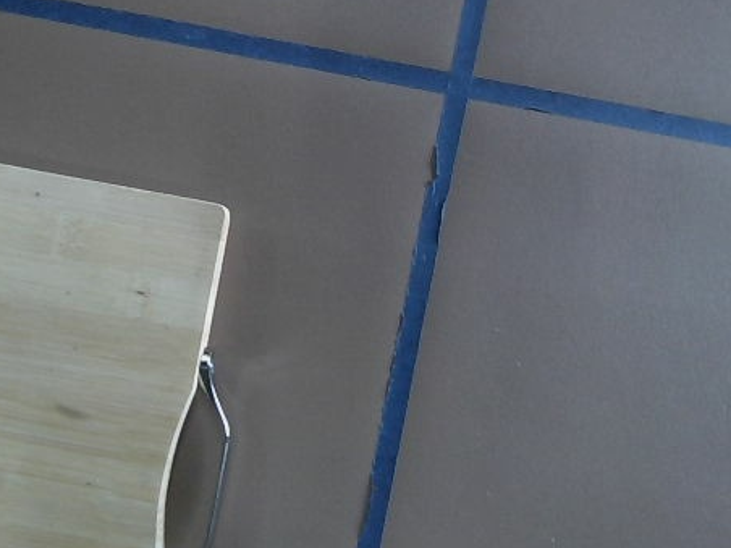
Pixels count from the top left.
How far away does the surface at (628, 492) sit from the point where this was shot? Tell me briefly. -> About 344 mm from the camera.
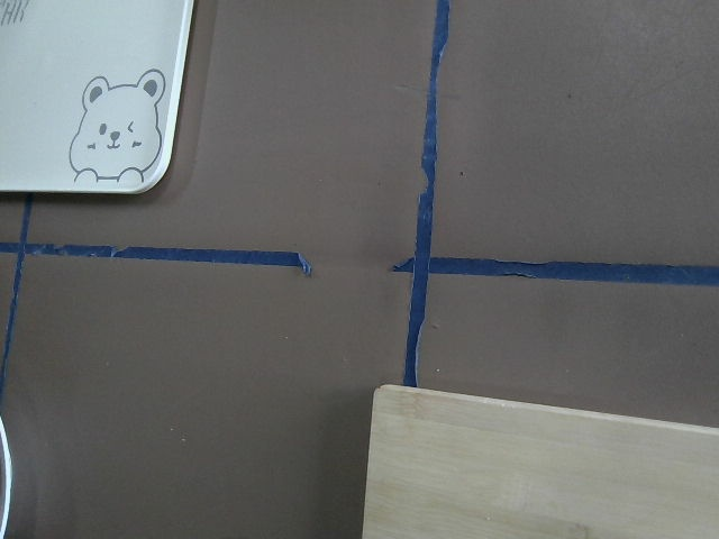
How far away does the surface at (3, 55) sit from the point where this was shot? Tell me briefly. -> About 545 mm from the camera.
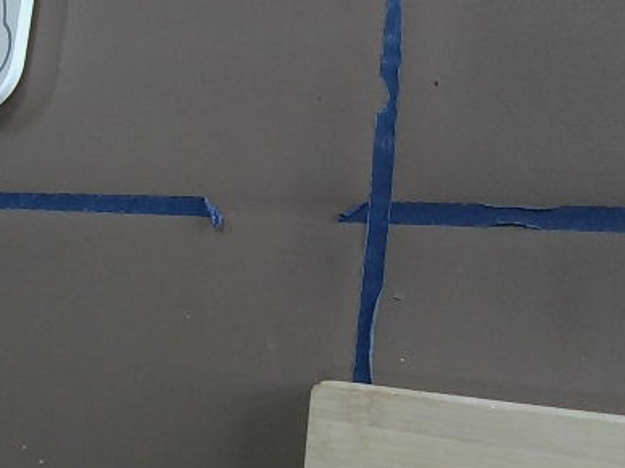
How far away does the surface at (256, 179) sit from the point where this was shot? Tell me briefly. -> About 357 mm from the camera.
